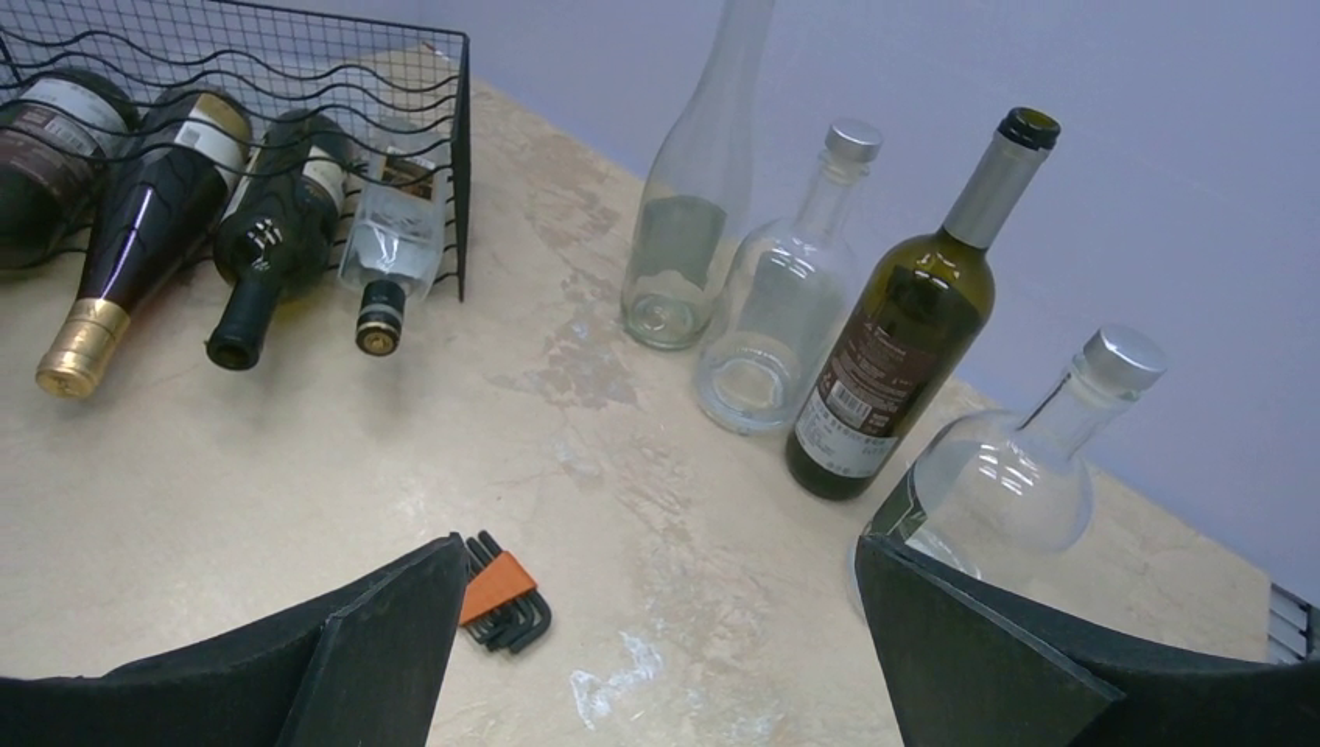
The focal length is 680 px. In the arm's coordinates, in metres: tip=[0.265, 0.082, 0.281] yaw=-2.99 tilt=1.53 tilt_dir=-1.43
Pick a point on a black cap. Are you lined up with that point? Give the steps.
Black cap: pixel (382, 294)
Spot straight below the gripper: below the picture
Error right in the picture: about -0.159 m
Error up in the picture: about 0.303 m
Picture right, in the arm's axes = (cos(yaw), sin(yaw)) = (cos(-2.99), sin(-2.99)) = (-0.989, -0.151)
Picture up, in the arm's axes = (-sin(yaw), cos(yaw)) = (0.151, -0.989)
Move = error right * picture right + error up * picture up = -0.159 * (-0.989, -0.151) + 0.303 * (0.151, -0.989) = (0.203, -0.276) m
New position = tip + move = (0.265, 0.082) + (0.203, -0.276) = (0.468, -0.194) m
Length of the move = sqrt(0.203^2 + (-0.276)^2) = 0.343 m
Lined up (within 0.02 m)? 0.343 >= 0.02, so no
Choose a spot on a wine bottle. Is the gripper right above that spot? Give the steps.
Wine bottle: pixel (919, 318)
Spot straight below the gripper: below the picture
Error right in the picture: about 0.171 m
Error up in the picture: about 0.224 m
Picture right, in the arm's axes = (cos(yaw), sin(yaw)) = (cos(-2.99), sin(-2.99)) = (-0.989, -0.151)
Picture up, in the arm's axes = (-sin(yaw), cos(yaw)) = (0.151, -0.989)
Move = error right * picture right + error up * picture up = 0.171 * (-0.989, -0.151) + 0.224 * (0.151, -0.989) = (-0.135, -0.247) m
New position = tip + move = (0.265, 0.082) + (-0.135, -0.247) = (0.130, -0.165) m
Length of the move = sqrt((-0.135)^2 + (-0.247)^2) = 0.281 m
Lined up (within 0.02 m)? 0.281 >= 0.02, so no
